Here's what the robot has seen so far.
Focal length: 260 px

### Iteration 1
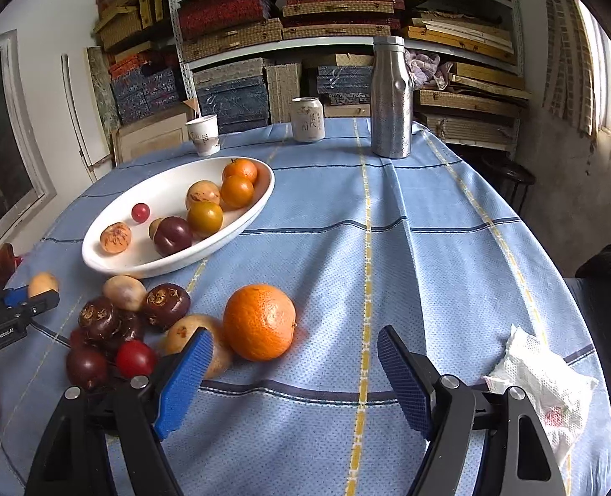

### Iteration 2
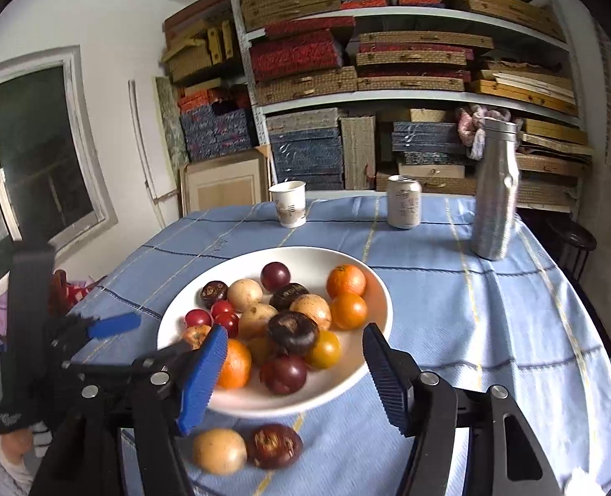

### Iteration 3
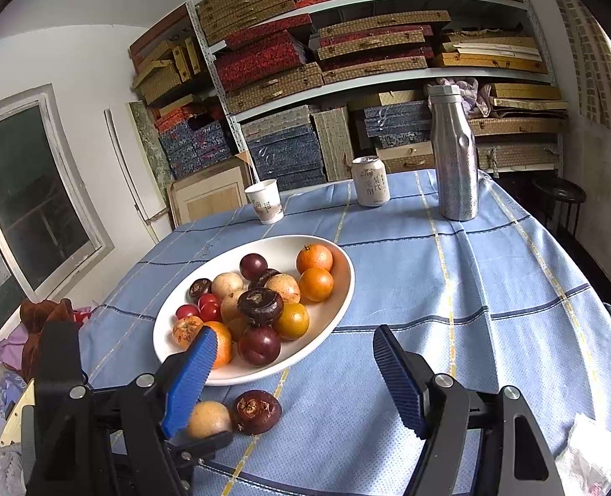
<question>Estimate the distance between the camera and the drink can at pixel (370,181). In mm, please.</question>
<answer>452</answer>
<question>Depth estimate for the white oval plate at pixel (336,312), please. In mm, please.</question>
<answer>237</answer>
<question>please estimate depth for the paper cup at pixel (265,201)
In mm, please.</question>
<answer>532</answer>
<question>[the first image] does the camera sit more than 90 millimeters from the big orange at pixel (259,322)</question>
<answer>Yes</answer>
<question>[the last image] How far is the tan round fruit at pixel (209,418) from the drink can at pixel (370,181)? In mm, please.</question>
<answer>436</answer>
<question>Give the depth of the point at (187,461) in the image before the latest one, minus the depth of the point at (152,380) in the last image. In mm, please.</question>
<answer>78</answer>
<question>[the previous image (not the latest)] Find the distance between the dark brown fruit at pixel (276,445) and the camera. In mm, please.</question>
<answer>147</answer>
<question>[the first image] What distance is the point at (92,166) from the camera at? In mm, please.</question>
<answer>1131</answer>
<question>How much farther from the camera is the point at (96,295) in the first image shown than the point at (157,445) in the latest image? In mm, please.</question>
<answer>169</answer>
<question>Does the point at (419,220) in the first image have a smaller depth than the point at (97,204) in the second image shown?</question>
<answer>Yes</answer>
